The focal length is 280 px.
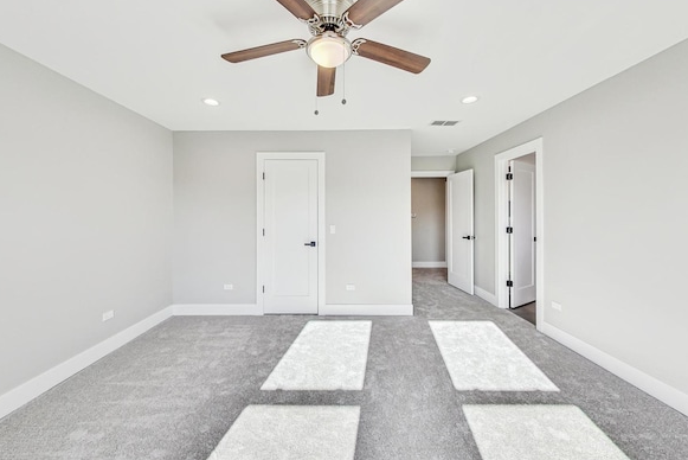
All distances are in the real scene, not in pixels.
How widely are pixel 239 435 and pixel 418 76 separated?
2.82 meters

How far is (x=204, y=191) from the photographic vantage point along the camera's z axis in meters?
3.66

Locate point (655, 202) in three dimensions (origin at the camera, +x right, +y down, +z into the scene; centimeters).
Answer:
(223, -20, 210)

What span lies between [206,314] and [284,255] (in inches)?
50.5

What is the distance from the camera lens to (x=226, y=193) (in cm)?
368

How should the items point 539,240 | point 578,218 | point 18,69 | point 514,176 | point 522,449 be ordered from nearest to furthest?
point 522,449 < point 18,69 < point 578,218 < point 539,240 < point 514,176

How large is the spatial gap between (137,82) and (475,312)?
4470 mm

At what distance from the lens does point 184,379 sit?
2212 mm

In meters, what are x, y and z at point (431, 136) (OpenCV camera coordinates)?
(1.24, -1.32, 4.06)

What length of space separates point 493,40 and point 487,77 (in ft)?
1.74

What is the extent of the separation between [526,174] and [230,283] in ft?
14.5

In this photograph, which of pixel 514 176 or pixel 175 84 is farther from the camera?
pixel 514 176

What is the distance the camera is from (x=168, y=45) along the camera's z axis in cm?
184

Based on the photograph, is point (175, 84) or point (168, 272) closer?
point (175, 84)

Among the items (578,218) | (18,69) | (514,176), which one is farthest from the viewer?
(514,176)

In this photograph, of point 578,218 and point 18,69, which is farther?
point 578,218

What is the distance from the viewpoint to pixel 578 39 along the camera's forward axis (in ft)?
6.13

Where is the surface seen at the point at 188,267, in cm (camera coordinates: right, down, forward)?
(-206, 50, 368)

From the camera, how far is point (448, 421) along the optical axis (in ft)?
5.89

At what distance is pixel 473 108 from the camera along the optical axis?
9.92ft

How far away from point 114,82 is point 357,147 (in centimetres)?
252

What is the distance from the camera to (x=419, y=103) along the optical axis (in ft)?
9.39

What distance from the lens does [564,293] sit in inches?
115
